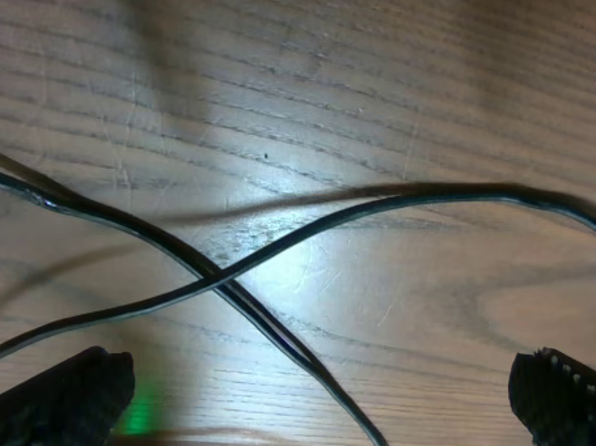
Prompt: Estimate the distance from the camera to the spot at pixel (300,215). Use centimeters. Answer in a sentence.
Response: It's 15.6 cm away.

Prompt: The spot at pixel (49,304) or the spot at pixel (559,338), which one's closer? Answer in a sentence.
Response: The spot at pixel (49,304) is the nearer one.

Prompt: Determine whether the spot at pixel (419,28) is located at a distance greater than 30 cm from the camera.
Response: nope

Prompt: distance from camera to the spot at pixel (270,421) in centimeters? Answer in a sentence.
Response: It's roughly 22.9 cm from the lens.

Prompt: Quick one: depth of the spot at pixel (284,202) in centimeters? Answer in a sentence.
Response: I'd say 15.3 cm.

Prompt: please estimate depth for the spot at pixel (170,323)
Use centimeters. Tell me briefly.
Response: Estimated at 18.4 cm.

